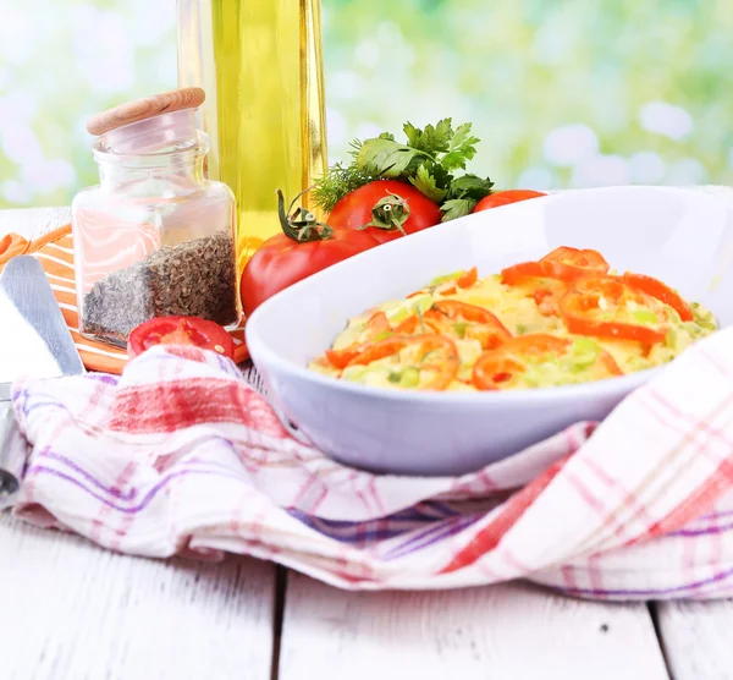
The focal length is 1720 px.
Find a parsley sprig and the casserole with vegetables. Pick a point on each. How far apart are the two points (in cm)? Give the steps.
Parsley sprig: pixel (413, 168), depth ~ 92.7 cm
Casserole with vegetables: pixel (518, 328), depth ~ 69.7 cm
Gap in the image plane ~ 9.5 cm
Depth gap = 92.7 - 69.7 = 23.0 cm
Straight-line distance = sqrt(gap in the image plane**2 + depth gap**2) = sqrt(9.5**2 + 23.0**2) = 24.9 cm
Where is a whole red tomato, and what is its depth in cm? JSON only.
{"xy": [297, 256], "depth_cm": 84.2}
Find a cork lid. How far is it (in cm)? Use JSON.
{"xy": [145, 109], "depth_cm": 79.5}
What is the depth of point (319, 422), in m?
0.652
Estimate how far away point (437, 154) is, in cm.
93.7
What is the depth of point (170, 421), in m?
0.710
